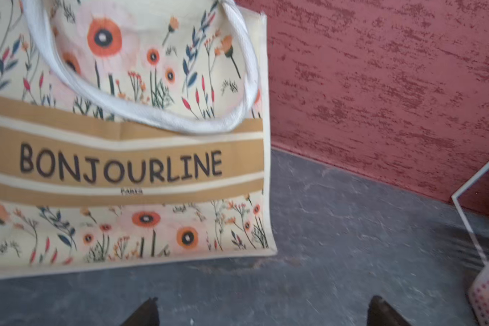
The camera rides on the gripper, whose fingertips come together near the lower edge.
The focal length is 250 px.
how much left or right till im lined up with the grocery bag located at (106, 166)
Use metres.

left by 0.164 metres

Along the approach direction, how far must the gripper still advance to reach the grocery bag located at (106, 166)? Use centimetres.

~17.7 centimetres

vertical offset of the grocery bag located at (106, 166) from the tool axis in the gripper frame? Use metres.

down by 0.025 metres

